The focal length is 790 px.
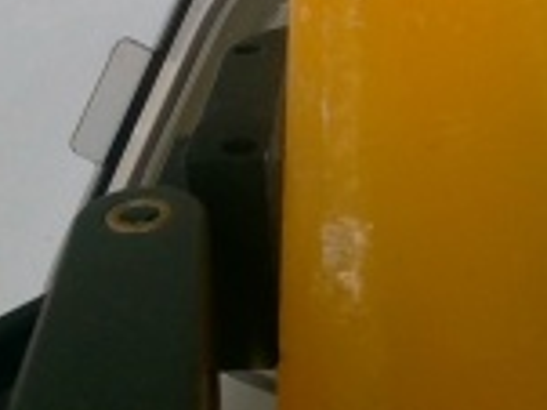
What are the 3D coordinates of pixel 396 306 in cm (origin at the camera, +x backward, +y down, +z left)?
(-7.1, 0.9, -1.1)

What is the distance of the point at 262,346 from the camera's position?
90 millimetres

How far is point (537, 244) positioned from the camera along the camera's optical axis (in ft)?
0.236

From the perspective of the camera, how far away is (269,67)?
104mm

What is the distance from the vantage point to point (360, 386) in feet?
0.229

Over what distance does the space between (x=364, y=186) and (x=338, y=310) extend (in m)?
0.012

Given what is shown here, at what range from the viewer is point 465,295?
7.1 centimetres

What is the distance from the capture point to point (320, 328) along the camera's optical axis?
71mm

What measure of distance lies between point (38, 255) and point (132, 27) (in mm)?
58

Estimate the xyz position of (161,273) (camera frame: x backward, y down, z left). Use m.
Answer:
(-0.071, 0.006, 0.010)

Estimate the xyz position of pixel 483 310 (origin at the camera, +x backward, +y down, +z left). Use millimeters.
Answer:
(-71, 9, -19)

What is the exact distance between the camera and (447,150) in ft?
0.246

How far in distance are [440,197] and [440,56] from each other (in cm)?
1.5

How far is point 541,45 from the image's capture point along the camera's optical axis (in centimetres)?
7.7

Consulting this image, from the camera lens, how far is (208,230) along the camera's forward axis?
0.078 meters

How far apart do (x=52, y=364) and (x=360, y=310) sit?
0.026 m
